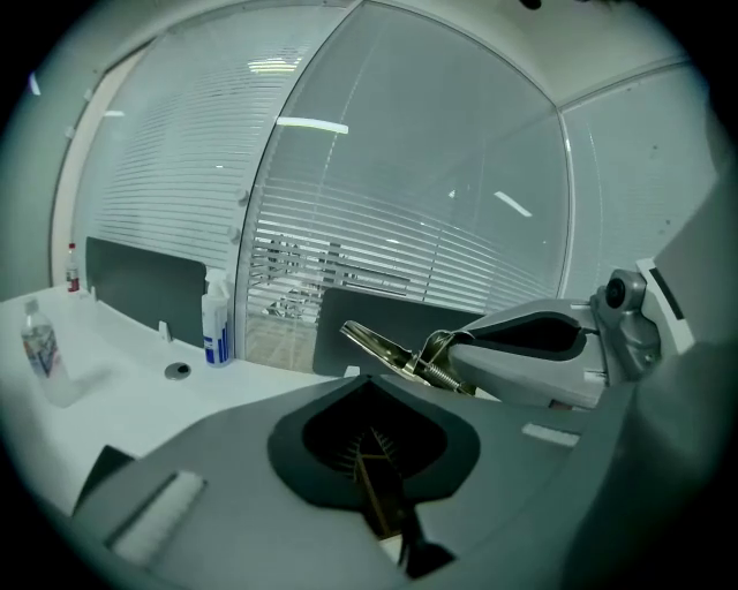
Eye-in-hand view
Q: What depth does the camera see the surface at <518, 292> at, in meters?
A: 0.550
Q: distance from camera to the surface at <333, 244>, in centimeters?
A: 40.9
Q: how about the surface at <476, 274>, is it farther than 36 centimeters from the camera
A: Yes.
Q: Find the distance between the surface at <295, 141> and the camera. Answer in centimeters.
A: 33.2
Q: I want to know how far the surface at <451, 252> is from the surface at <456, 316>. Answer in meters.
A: 0.180
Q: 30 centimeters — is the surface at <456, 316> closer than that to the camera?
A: No.
